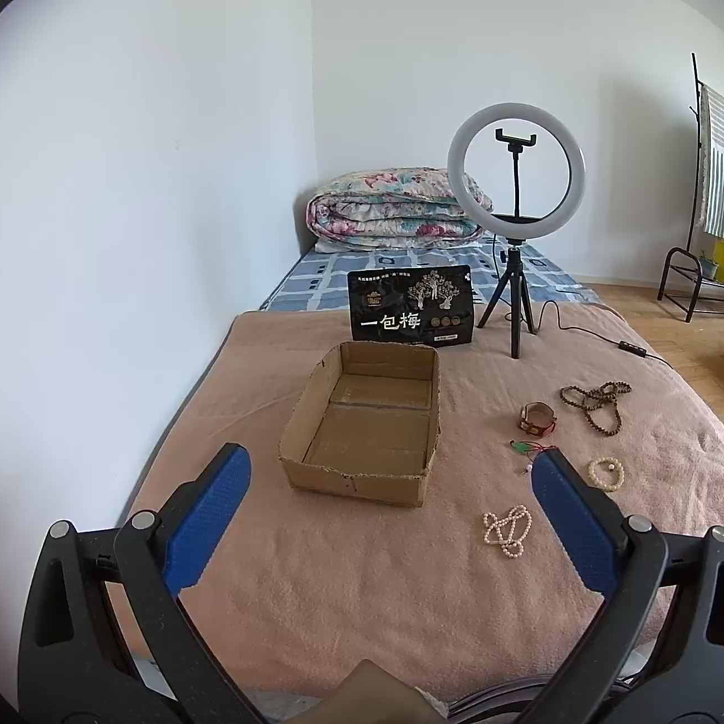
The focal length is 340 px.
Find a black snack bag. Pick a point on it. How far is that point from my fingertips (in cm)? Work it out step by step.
Where the fingertips would meet: at (387, 441), depth ~ 13.1 cm
Black snack bag: at (424, 305), depth ~ 63.8 cm
Forward = object depth - fingertip depth = 63.8 - 13.1 = 50.7 cm
Right of the fingertips ~ 6.9 cm
Down from the fingertips ~ -12.1 cm
Straight-line distance = sqrt(forward**2 + right**2 + down**2) = sqrt(50.7**2 + 6.9**2 + (-12.1)**2) = 52.6 cm
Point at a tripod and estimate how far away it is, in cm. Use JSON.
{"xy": [514, 272], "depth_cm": 60.8}
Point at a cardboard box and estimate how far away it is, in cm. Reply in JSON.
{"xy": [362, 428], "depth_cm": 46.8}
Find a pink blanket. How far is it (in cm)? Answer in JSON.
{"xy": [313, 584], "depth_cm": 27.9}
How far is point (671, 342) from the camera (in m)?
1.260
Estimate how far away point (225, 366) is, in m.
0.611
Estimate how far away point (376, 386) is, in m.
0.546
